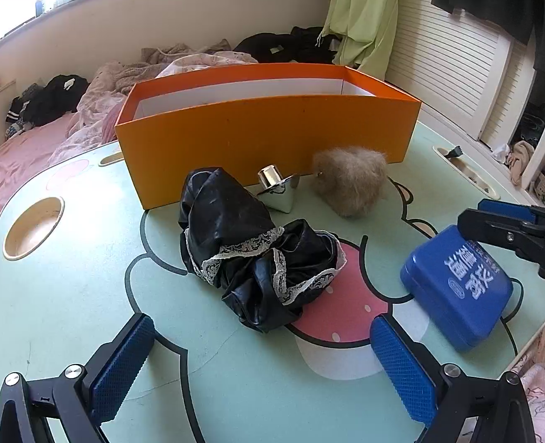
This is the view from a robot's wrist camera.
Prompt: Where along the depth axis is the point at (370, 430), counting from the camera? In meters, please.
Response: I'd say 0.075 m.

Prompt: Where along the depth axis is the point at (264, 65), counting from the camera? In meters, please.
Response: I'd say 0.237 m.

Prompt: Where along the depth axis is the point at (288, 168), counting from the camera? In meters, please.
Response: I'd say 0.186 m.

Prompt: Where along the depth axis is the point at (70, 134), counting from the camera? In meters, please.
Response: I'd say 0.595 m.

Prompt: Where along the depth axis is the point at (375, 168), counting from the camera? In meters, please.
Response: I'd say 0.142 m.

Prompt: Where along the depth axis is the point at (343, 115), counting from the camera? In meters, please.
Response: I'd say 0.167 m.

